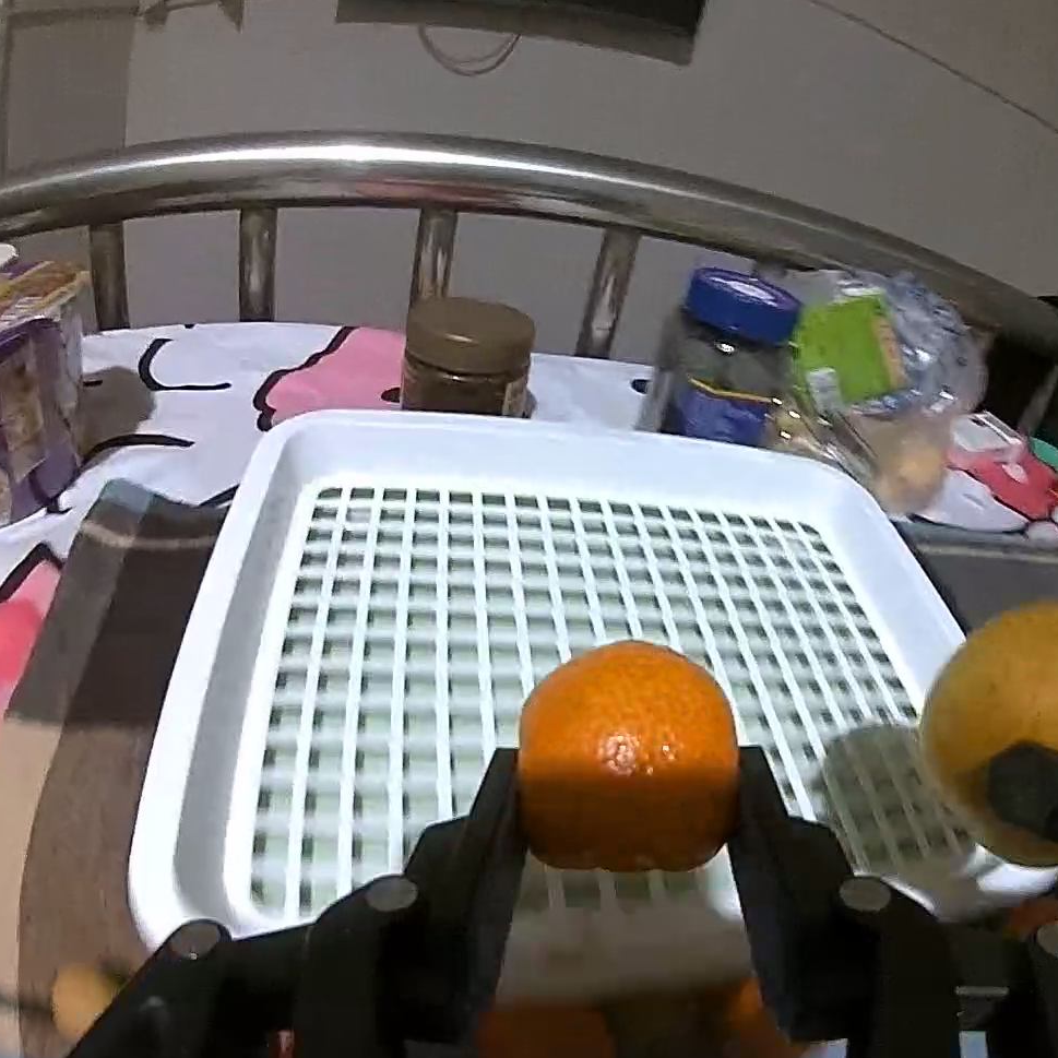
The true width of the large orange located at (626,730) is 0.03 metres.
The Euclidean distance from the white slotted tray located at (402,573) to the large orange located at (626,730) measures 0.19 metres.
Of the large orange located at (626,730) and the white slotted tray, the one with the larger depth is the white slotted tray.
